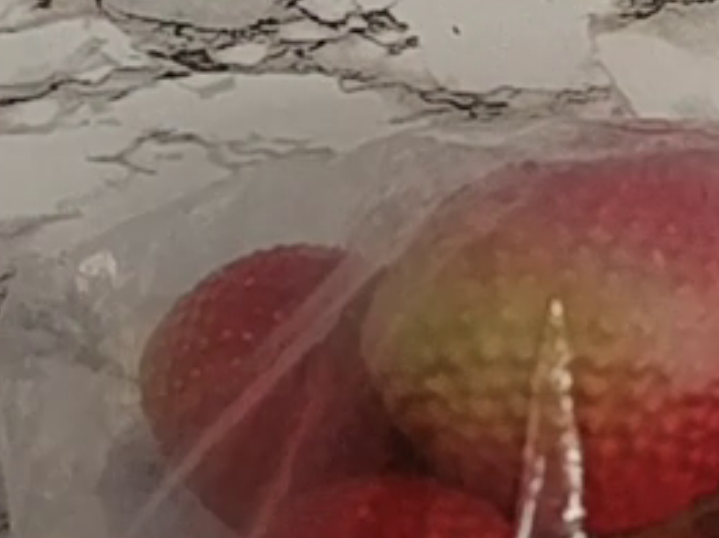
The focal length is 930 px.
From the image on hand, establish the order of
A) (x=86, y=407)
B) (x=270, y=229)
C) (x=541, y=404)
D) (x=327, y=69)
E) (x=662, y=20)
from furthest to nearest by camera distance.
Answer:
(x=662, y=20), (x=327, y=69), (x=270, y=229), (x=86, y=407), (x=541, y=404)

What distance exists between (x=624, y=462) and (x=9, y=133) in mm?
123

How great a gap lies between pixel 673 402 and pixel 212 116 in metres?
0.118

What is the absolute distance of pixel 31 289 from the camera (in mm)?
143

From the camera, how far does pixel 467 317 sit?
0.072 m

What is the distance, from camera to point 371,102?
18.0 centimetres

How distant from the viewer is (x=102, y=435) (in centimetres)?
13.2

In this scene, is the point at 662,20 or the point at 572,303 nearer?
the point at 572,303

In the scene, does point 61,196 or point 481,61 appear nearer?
point 61,196

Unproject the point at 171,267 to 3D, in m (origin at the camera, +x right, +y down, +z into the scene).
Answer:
(-0.031, -0.001, 0.150)

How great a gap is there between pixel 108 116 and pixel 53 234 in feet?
0.082

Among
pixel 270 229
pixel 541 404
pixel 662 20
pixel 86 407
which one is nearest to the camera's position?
pixel 541 404

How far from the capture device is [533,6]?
0.207 meters

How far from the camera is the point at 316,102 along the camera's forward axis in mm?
175

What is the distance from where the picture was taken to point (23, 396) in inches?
5.31

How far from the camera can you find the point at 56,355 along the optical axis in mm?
139

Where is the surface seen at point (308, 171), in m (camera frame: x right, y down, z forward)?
(-0.009, -0.018, 0.166)

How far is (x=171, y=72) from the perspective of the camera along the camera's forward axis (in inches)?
6.60

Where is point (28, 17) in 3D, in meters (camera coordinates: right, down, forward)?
(-0.061, -0.048, 0.163)

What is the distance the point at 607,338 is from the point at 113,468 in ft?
0.276

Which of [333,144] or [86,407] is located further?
[333,144]
